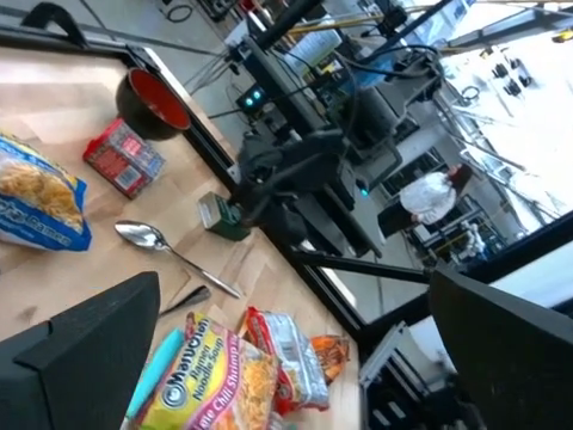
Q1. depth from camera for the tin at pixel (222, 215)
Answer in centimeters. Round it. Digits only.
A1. 59

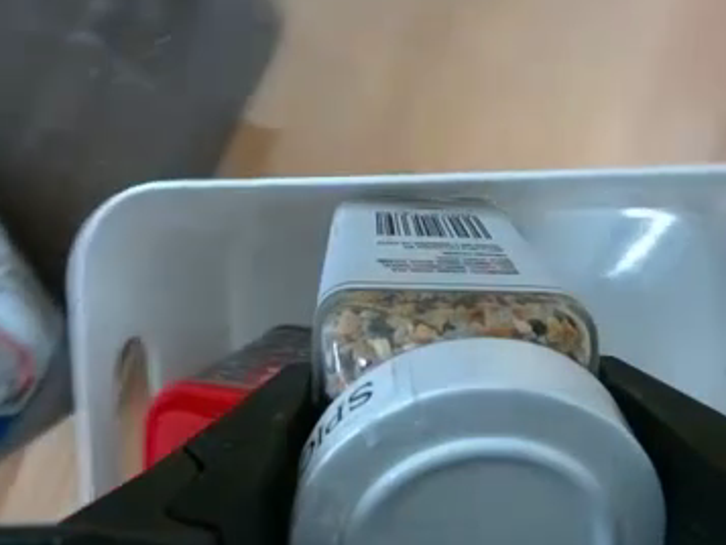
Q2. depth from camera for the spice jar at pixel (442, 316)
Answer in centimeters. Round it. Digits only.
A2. 9

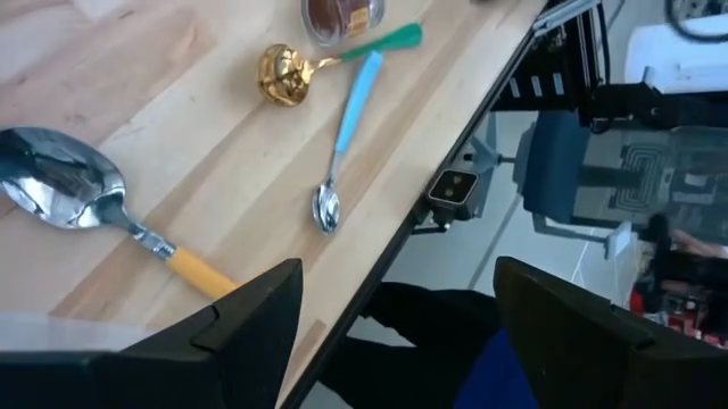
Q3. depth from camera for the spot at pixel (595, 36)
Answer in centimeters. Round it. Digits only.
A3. 63

